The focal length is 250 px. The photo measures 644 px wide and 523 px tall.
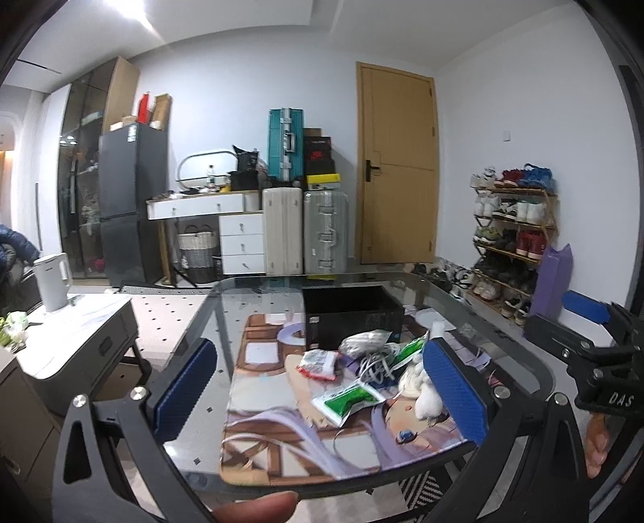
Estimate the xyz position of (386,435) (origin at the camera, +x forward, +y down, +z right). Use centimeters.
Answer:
(22.8, 19.0, 7.5)

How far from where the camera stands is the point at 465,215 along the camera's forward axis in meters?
2.012

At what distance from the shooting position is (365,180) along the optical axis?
224.9 centimetres

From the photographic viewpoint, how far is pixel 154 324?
47.34 inches

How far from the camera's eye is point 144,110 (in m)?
1.512

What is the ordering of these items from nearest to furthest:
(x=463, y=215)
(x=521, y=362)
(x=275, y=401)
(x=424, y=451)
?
1. (x=424, y=451)
2. (x=275, y=401)
3. (x=521, y=362)
4. (x=463, y=215)

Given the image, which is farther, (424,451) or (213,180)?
(213,180)

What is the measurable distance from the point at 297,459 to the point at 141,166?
219.4 centimetres

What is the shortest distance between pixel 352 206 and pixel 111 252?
90.71 inches

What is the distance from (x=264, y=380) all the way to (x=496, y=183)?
5.731 feet

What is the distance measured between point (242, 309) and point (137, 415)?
1.783ft

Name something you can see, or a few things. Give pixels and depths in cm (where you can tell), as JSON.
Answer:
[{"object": "white cable", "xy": [376, 366]}, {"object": "open black box", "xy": [350, 318], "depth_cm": 39.4}, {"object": "grey bag", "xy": [364, 342], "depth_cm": 30.7}, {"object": "red-and-white packet", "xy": [319, 362], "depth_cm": 33.4}, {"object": "white kettle", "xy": [52, 282]}, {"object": "white plush", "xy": [428, 404], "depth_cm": 24.6}]

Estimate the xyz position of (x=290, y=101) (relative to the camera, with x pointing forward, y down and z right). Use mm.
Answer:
(1934, -1578, -290)

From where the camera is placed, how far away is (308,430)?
0.784 feet

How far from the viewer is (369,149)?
7.104ft

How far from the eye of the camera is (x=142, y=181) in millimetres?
1548

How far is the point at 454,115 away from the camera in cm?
189.3
